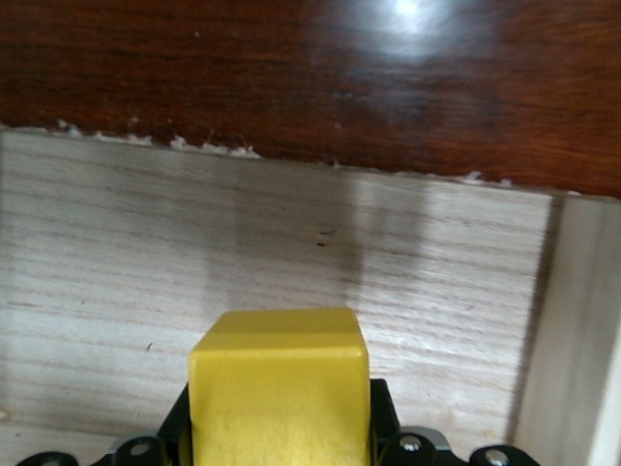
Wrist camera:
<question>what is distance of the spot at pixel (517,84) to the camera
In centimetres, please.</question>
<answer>11</answer>
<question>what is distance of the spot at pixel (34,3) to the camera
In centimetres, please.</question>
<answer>11</answer>
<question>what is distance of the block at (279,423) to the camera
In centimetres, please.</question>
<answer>13</answer>
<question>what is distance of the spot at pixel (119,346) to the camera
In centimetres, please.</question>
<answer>21</answer>
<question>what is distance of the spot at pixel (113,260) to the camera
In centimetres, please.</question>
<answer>21</answer>
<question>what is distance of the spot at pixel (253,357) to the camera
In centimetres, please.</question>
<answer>13</answer>
